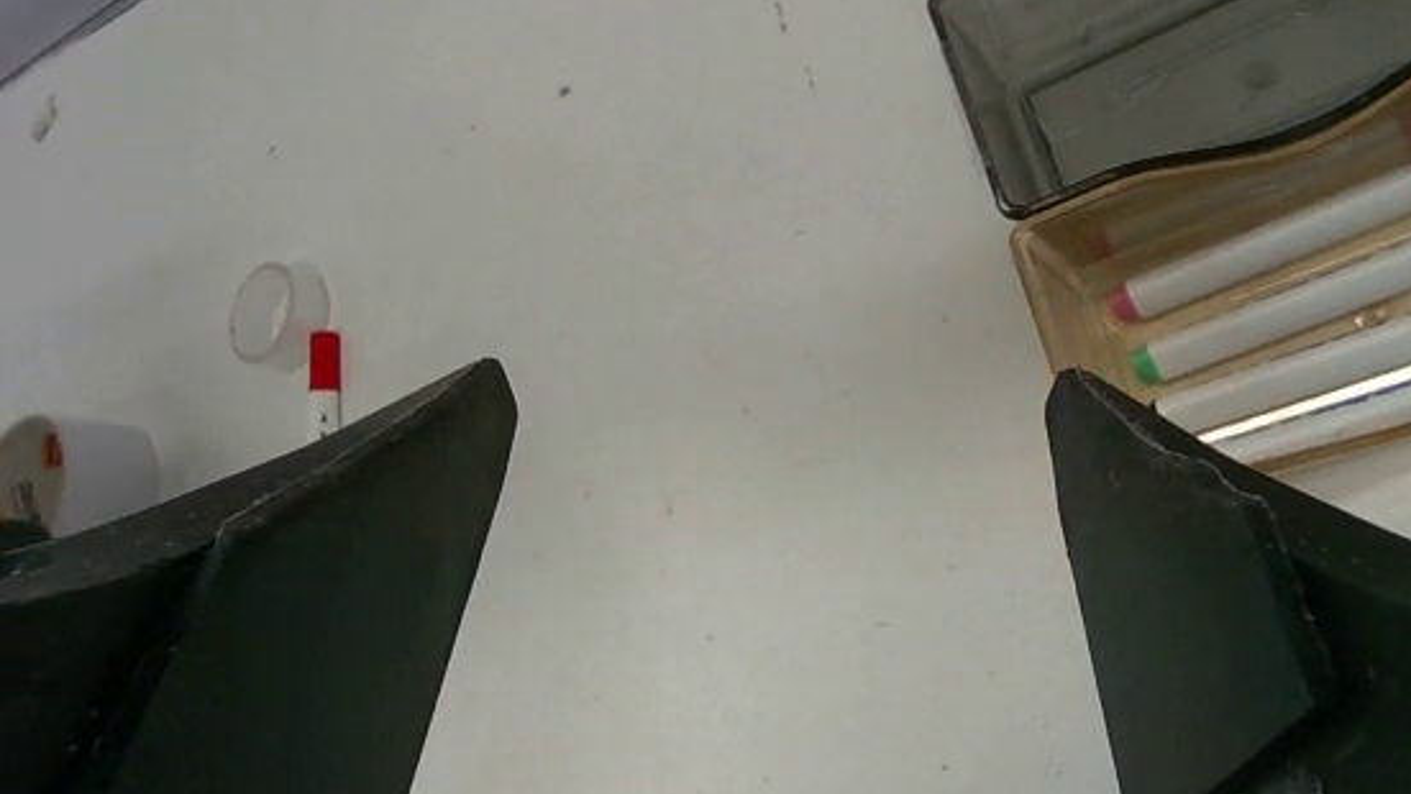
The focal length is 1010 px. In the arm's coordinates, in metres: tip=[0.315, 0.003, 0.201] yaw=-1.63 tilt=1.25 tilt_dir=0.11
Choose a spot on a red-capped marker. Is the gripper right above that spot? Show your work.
Red-capped marker: at (326, 344)
Going straight down, the gripper lands at: (1083, 504)
Gap right in the picture ≈ -0.353 m
Gap up in the picture ≈ 0.088 m
Picture right, in the arm's axes = (cos(yaw), sin(yaw)) = (cos(-1.63), sin(-1.63)) = (-0.059, -0.998)
Picture up, in the arm's axes = (-sin(yaw), cos(yaw)) = (0.998, -0.059)
Move = gap right × picture right + gap up × picture up = -0.353 × (-0.059, -0.998) + 0.088 × (0.998, -0.059) = (0.109, 0.347) m
Target = tip + move = (0.315, 0.003) + (0.109, 0.347) = (0.424, 0.350) m
Distance to move = √(0.109² + 0.347²) = 0.364 m
Lined up (within 0.02 m)? 0.364 ≥ 0.02, so no
